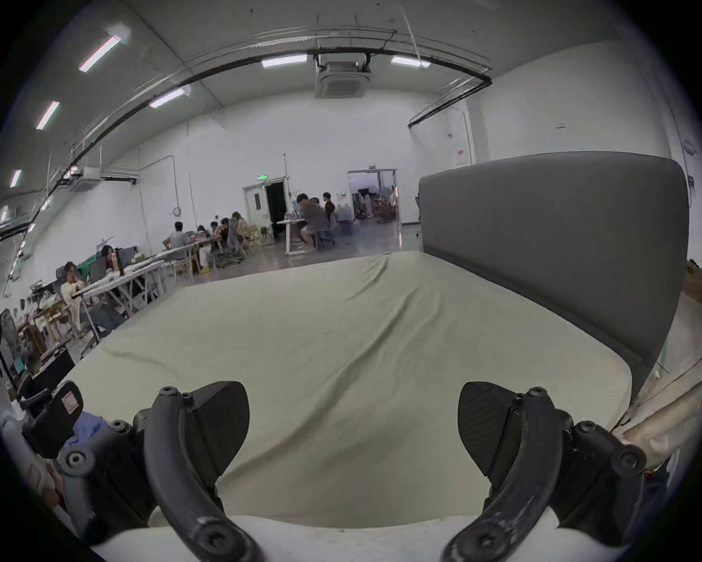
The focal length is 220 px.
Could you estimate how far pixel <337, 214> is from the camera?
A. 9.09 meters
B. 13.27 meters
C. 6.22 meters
C
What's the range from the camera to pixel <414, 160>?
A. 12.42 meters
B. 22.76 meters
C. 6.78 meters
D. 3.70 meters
C
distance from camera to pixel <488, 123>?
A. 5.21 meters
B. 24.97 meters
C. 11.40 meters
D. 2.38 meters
A
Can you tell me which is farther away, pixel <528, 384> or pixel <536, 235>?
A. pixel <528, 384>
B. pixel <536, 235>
B
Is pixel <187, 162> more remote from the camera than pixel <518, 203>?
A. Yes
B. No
A
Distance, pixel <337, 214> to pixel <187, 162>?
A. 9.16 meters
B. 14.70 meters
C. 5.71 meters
C
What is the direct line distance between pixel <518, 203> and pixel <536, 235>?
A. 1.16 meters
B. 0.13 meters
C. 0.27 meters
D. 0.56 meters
B
